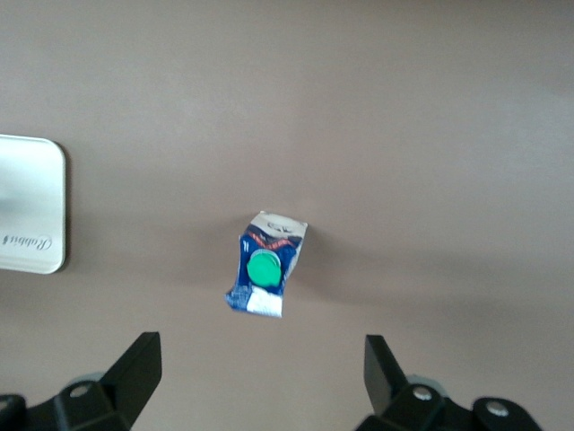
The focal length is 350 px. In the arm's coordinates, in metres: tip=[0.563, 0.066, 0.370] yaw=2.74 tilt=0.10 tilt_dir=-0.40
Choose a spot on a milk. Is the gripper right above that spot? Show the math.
Milk: pixel (265, 266)
Spot straight below the gripper: (298, 247)
Offset right in the image: about -0.027 m
Offset up in the image: about -0.007 m
Image right, in the arm's axes = (cos(yaw), sin(yaw)) = (cos(2.74), sin(2.74)) = (-0.920, 0.391)
Image up, in the arm's axes = (-sin(yaw), cos(yaw)) = (-0.391, -0.920)
Move = offset right * image right + offset up * image up = -0.027 * (-0.920, 0.391) + (-0.007) * (-0.391, -0.920) = (0.028, -0.004) m
New position = tip + move = (0.563, 0.066) + (0.028, -0.004) = (0.591, 0.062) m
Distance to move = sqrt(0.028^2 + (-0.004)^2) = 0.028 m
Lined up (within 0.02 m)? 0.028 >= 0.02, so no
